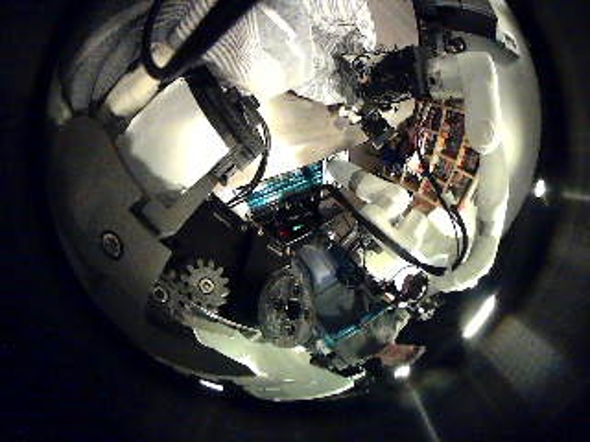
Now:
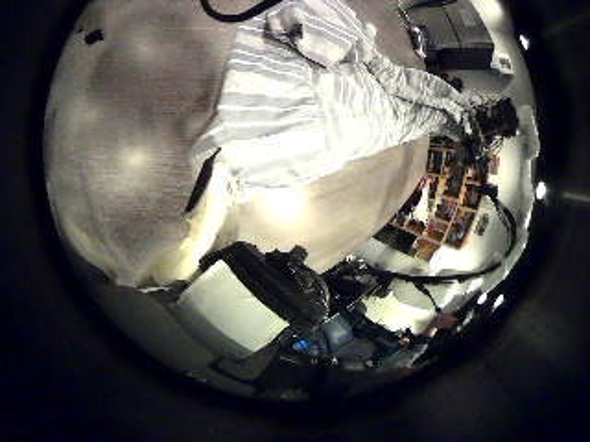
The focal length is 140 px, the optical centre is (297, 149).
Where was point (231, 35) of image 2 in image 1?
out of view
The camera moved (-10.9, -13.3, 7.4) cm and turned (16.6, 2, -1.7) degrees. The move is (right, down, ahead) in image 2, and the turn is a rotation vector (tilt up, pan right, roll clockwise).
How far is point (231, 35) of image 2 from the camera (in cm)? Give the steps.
Match in image 1: out of view, so can't triangulate
Estimated depth ≈ 12.6 cm
